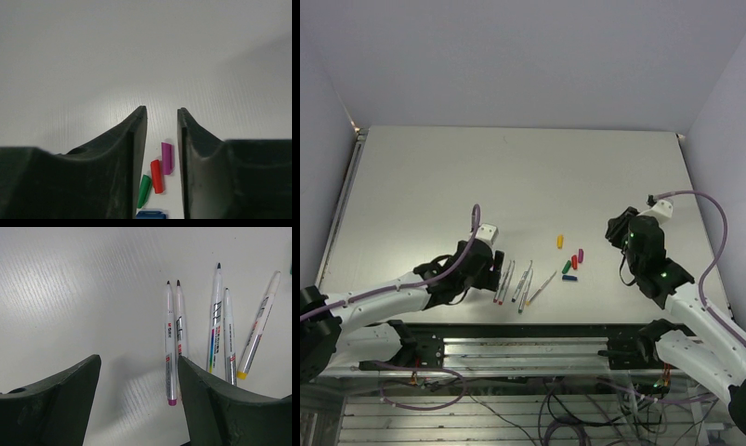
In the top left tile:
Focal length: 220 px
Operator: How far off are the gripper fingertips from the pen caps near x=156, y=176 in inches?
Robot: about 6.7 inches
